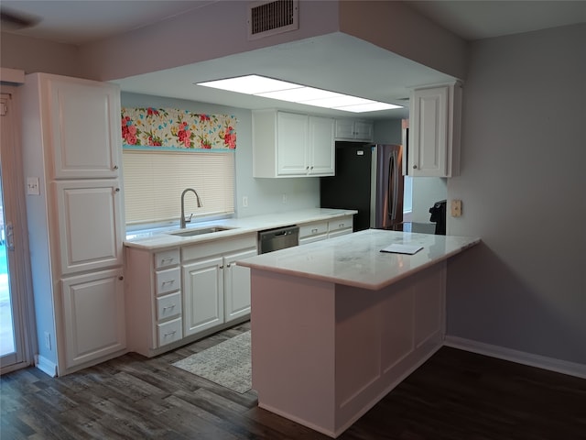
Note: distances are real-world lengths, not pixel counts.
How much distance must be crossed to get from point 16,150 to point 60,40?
0.88 metres

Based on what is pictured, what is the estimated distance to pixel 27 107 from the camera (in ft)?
10.3

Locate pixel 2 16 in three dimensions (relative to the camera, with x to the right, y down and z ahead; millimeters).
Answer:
(-1777, -1240, 2795)

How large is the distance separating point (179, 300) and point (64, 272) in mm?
881

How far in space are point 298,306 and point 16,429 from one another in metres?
1.74

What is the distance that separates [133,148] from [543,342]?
3.57 meters

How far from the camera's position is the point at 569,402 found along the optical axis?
2.82 metres

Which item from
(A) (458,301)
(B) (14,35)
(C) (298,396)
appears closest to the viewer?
(C) (298,396)

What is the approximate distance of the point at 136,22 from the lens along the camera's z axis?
2.96m

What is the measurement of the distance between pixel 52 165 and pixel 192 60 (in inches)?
48.0

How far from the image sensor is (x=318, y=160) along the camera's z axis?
547 centimetres

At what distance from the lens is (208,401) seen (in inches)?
113

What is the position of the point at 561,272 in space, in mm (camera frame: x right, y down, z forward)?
(1901, 372, 3234)

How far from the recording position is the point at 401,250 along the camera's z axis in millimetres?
3031

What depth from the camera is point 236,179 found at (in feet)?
16.1

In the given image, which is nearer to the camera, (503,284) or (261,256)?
(261,256)

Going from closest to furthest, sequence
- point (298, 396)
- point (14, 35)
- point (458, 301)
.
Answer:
point (298, 396), point (14, 35), point (458, 301)

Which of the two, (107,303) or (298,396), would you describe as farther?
(107,303)

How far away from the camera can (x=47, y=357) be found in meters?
3.33

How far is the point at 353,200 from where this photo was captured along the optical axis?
18.9 ft

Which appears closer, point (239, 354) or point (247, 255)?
point (239, 354)

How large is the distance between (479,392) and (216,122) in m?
3.29

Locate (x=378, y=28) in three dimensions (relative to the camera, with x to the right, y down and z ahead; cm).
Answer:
(45, -100, 239)
